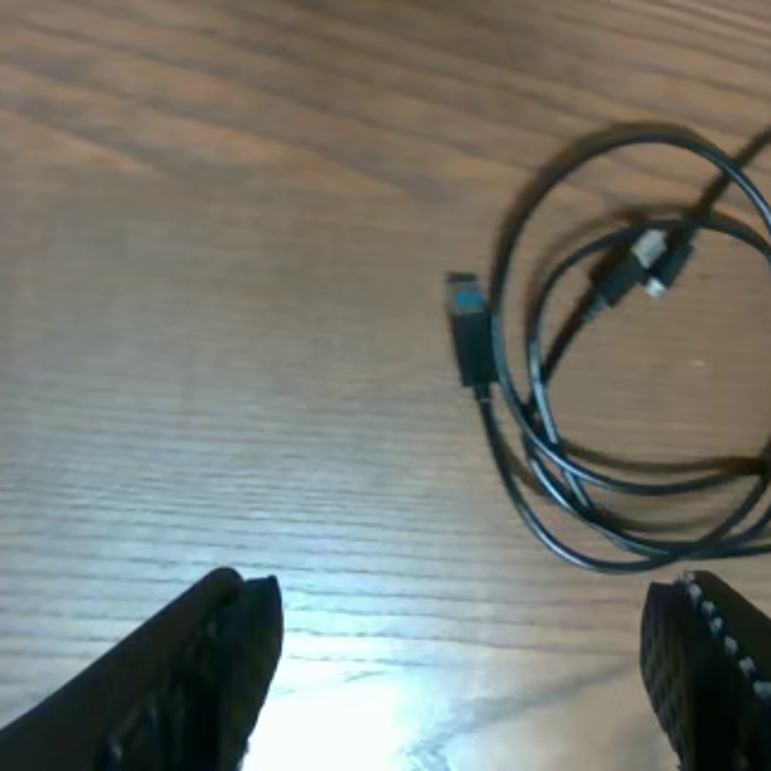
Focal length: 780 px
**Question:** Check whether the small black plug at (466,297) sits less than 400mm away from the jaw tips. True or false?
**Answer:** true

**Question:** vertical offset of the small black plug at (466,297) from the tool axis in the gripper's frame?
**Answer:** down by 44mm

